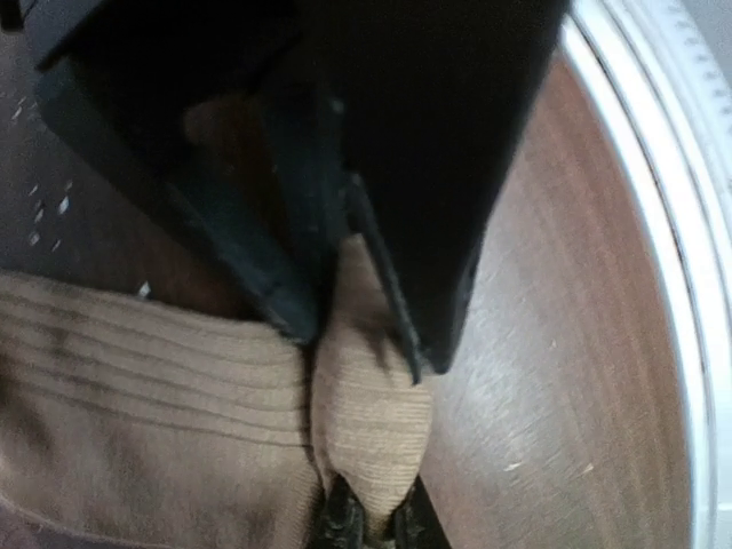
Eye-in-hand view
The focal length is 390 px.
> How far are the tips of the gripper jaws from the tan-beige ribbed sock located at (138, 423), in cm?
approx. 7.0cm
